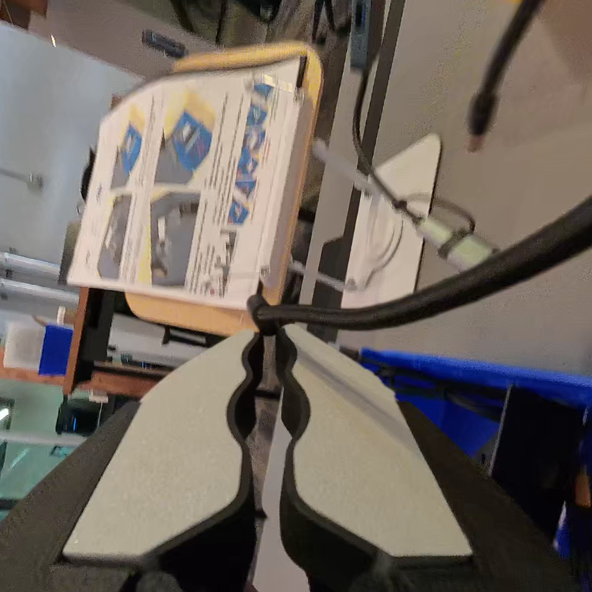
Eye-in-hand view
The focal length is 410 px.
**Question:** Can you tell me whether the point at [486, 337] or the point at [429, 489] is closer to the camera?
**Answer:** The point at [429, 489]

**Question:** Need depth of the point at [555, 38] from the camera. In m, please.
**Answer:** 0.42 m

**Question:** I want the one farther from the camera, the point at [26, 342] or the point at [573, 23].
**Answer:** The point at [26, 342]

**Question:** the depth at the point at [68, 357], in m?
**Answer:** 1.62 m

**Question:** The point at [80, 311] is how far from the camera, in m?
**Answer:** 1.59 m

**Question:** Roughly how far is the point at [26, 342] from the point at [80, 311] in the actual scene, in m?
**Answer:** 0.24 m

